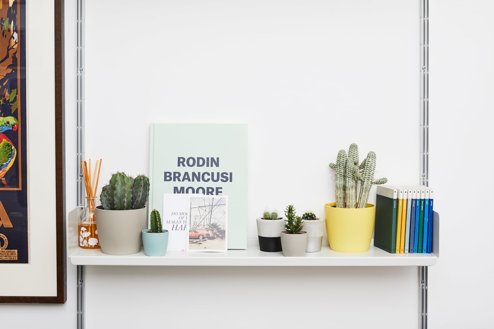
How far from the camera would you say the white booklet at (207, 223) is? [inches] The camera is 64.2 inches from the white booklet at (207, 223).
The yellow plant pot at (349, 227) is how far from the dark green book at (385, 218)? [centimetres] Roughly 10.3 centimetres in a straight line.
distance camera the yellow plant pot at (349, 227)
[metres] I'd say 1.591 metres.
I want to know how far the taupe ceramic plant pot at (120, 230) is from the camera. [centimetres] It's about 155.6 centimetres away.
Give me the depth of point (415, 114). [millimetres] It's 1695 millimetres away.
